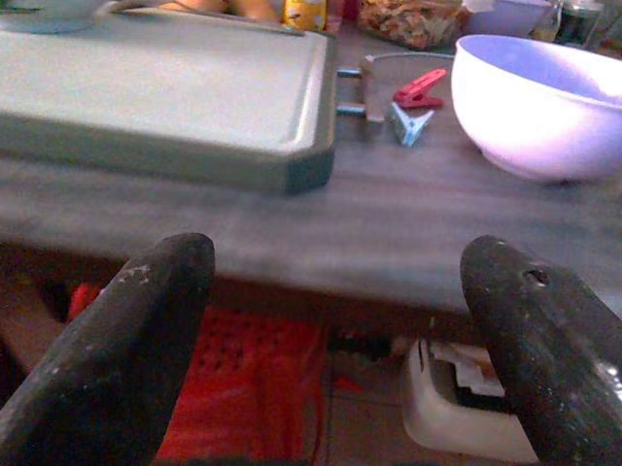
Find the distance between the light blue clip @ column 408, row 122 and the camera. Round it.
10 in

Find the distance between the pale green rectangular tray @ column 164, row 86 and the camera. Round it.
9 in

Find the distance between the red clip @ column 419, row 86 and the camera. Round it.
12 in

Find the distance between pixel column 85, row 149 and the camera. Round it.
7 in

